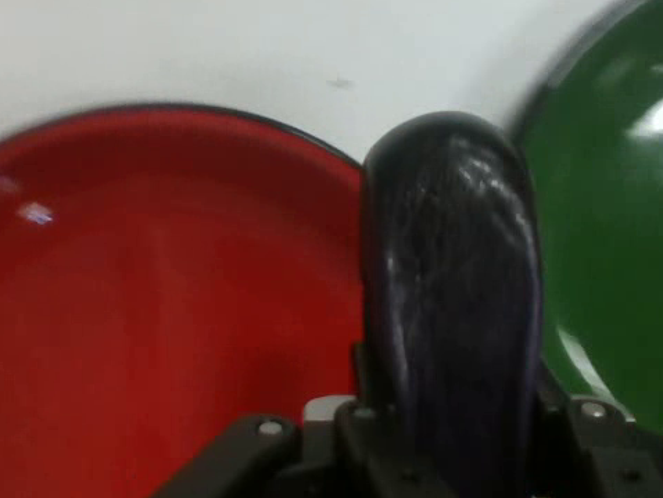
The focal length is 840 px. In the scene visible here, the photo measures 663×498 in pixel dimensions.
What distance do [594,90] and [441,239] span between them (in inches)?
7.00

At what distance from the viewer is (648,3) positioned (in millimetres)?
301

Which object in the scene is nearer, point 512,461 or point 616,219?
point 512,461

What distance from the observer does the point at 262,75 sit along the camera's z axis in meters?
0.32

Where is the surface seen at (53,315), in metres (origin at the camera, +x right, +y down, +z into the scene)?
(-0.103, 0.025, 0.311)

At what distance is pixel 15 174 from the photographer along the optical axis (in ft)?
0.95

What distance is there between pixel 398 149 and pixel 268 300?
15.8 centimetres

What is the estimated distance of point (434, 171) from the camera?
157 millimetres

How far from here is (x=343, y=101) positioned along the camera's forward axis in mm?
321

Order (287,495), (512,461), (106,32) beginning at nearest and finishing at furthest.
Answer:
(287,495), (512,461), (106,32)

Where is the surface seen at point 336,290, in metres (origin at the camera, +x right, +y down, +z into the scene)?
(0.002, 0.015, 0.308)

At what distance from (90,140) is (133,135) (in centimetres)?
1.5

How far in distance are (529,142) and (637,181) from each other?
0.04 metres

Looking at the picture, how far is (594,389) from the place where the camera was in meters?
0.30

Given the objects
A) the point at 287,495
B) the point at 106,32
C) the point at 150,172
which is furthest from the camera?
the point at 106,32

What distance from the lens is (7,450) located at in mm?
304

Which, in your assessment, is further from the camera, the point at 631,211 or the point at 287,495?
the point at 631,211

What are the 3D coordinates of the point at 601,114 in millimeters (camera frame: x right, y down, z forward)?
(97, -49, 308)

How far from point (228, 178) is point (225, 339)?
0.195 feet

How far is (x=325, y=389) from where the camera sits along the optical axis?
0.30 metres

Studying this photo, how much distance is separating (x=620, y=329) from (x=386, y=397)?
0.591 ft

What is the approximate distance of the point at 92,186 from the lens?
0.992 feet
